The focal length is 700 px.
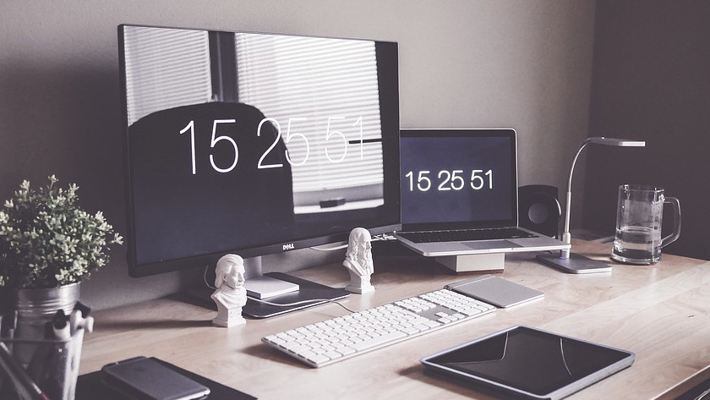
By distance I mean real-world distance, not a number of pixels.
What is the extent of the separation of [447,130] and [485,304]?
0.62 m

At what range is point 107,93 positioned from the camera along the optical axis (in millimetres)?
1391

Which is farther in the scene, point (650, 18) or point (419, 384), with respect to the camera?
point (650, 18)

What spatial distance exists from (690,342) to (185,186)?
0.98m

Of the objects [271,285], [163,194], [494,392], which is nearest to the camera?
[494,392]

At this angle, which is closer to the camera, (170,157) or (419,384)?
(419,384)

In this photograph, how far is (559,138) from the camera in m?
2.46

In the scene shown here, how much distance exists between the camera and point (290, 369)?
113 centimetres

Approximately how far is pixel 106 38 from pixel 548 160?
1.58m

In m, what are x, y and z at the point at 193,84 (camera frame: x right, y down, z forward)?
(-0.31, -0.22, 1.34)

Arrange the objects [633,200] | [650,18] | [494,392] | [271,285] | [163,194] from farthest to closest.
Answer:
[650,18]
[633,200]
[271,285]
[163,194]
[494,392]

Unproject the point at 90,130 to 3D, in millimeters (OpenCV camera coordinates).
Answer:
(-518, -136, 1375)

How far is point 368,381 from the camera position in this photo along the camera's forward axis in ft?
3.56

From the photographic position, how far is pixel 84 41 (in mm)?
1351

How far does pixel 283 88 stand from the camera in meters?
1.50

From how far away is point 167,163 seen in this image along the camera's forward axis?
4.27 ft

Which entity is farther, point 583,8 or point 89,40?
point 583,8

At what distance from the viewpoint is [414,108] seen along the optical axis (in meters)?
2.00

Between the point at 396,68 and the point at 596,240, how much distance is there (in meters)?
0.96

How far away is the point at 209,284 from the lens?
1.54 m

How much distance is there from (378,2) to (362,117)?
41cm

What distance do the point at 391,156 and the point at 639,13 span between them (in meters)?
1.20

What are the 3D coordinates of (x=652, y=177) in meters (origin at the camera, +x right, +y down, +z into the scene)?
(1.02, -0.08, 2.39)
